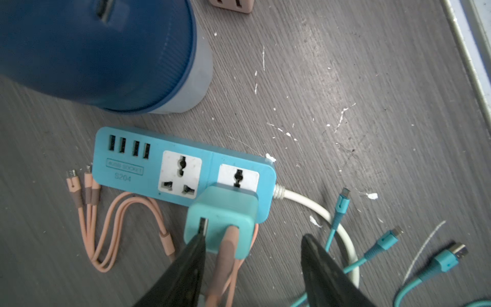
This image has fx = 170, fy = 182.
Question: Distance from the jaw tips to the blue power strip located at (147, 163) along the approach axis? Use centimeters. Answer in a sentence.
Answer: The approach-axis offset between the TCP and the blue power strip located at (147, 163) is 5.9 centimeters.

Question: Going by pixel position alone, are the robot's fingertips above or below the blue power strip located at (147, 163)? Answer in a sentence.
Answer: The robot's fingertips appear below the blue power strip located at (147, 163) in the image.

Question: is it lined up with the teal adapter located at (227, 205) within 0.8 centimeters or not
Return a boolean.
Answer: false

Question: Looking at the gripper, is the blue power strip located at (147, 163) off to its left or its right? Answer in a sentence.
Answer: Relative to the gripper, the blue power strip located at (147, 163) is on the left.

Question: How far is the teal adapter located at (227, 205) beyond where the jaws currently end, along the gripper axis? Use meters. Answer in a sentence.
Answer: In the pointing direction, the distance still to close between the jaws and the teal adapter located at (227, 205) is 0.013 meters.

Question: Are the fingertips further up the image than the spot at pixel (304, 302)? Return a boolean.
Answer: True.

